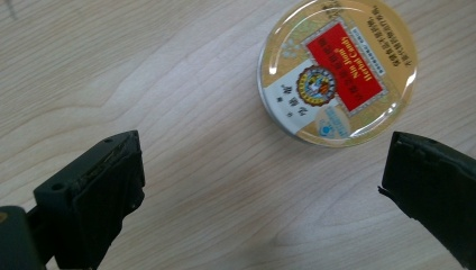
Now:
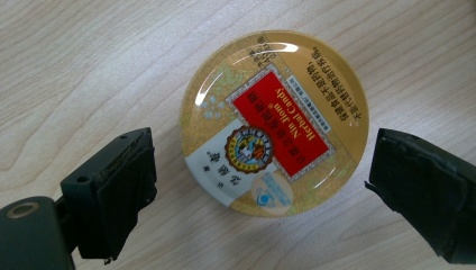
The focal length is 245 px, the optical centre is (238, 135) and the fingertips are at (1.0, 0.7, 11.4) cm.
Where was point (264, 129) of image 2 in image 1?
[330, 69]
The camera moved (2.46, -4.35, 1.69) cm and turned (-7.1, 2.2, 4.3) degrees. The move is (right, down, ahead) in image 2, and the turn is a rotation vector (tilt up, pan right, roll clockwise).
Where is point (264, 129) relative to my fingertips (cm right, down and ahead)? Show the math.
In image 1: (330, 69)
Lens distortion: small
Corrected for the turn = (330, 69) rotated by (7.1, -2.2, -4.3) degrees = (317, 30)
Disparity in y = 30 - 129 = -99 px
Pixels from centre = 30 - 135 = -105 px
Depth = (focal length * move down - pixels from centre * move ahead) / disparity = (245 * (-4.35) - (-105) * 1.69) / (-99) = (-1065.75 - (-177.45)) / (-99) = -888.3 / (-99) = 9.0 cm
Right of the camera = (x - centre x) * depth / focal length = (264 - 238) * 9.0 / 245 = 1.0 cm
Down from the camera = (y - centre y) * depth / focal length = (129 - 135) * 9.0 / 245 = -0.2 cm
From the fingertips = (right, down, depth) - fingertips = (1.0, -0.2, 9.0) - (1.0, 0.7, 11.4) = (0.0, -0.9, -2.4) cm
Between the fingers? maybe
